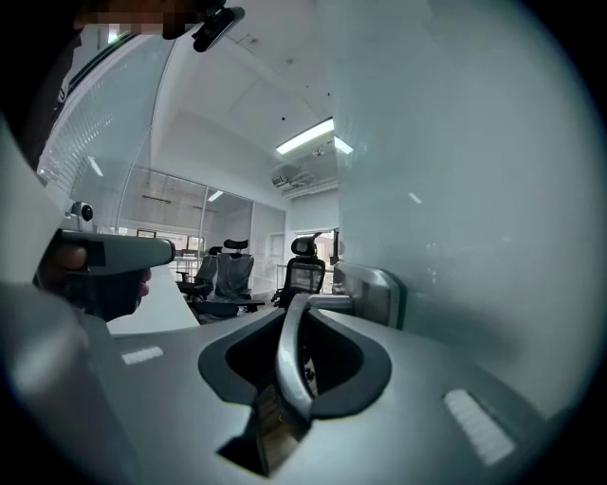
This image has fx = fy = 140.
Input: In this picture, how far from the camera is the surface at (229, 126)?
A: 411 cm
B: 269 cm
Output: B: 269 cm
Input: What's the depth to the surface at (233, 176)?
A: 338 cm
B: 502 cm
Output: A: 338 cm
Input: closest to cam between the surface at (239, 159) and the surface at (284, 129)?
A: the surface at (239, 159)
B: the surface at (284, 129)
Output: B: the surface at (284, 129)
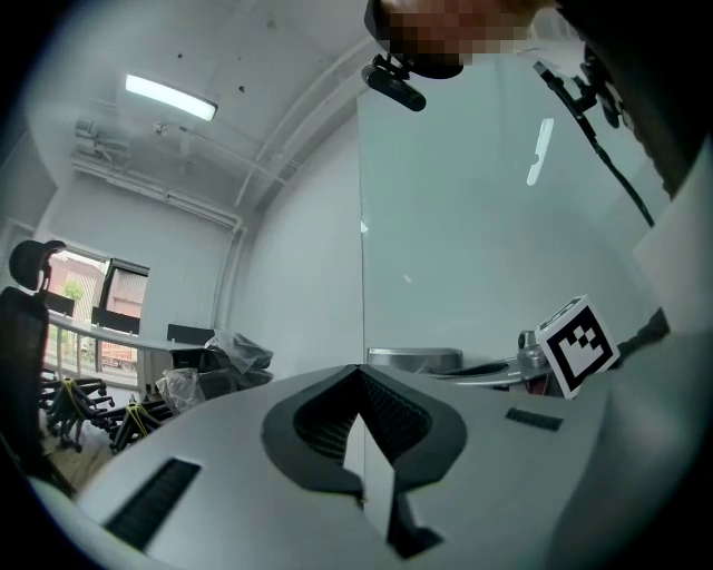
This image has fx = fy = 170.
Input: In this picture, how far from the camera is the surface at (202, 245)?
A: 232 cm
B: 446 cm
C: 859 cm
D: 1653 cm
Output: A: 232 cm
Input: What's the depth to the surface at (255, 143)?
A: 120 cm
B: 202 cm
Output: B: 202 cm
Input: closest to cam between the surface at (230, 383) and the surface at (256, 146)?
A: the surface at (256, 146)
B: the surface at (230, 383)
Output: B: the surface at (230, 383)
